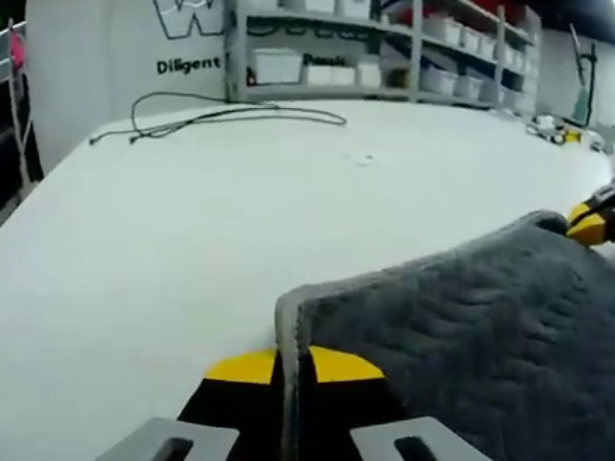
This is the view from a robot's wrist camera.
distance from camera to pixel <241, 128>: 533mm
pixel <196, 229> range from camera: 227mm
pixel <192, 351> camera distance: 132mm
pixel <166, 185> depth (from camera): 300mm
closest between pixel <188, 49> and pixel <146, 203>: pixel <146, 203>
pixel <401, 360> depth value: 125mm
